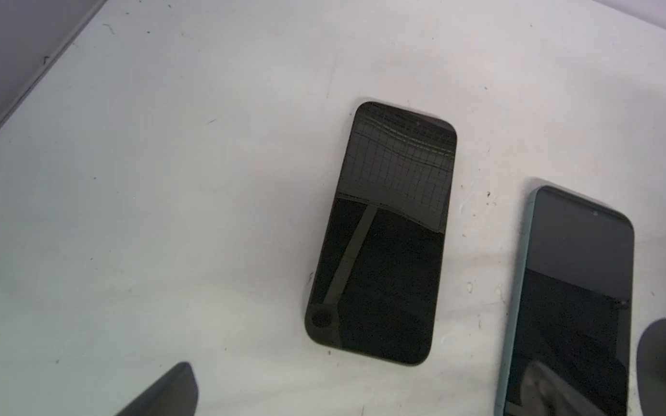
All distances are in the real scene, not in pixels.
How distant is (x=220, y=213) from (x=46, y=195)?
97 millimetres

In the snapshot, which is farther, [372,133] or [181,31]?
[181,31]

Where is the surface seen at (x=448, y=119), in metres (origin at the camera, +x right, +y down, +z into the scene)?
(0.086, -0.061, 0.231)

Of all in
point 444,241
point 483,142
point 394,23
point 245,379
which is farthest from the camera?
point 394,23

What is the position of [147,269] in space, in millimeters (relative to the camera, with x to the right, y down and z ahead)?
(-101, 31, 192)

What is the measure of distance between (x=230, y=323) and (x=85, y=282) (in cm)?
7.9

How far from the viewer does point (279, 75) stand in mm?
234

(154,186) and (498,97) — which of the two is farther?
(498,97)

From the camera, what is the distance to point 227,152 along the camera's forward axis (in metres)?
0.215

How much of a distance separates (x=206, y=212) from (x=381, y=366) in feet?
0.430

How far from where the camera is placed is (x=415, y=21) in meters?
0.256

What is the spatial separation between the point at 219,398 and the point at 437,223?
15.1 centimetres

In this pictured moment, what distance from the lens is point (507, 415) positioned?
17.1 centimetres

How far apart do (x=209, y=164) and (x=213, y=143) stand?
14 mm

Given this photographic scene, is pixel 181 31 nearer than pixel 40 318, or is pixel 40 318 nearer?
pixel 40 318

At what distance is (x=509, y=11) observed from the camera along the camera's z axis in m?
0.265

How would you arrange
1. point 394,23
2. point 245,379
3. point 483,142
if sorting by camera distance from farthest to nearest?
point 394,23, point 483,142, point 245,379

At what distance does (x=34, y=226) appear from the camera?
19.6 centimetres

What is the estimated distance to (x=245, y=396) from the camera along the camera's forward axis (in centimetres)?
17.5

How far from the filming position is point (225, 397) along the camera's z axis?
17.4 cm

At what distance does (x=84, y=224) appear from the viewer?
198 millimetres

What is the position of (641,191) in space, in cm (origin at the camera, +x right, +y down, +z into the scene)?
(23.0, -1.2, 22.1)

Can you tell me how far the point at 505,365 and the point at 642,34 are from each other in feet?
1.014
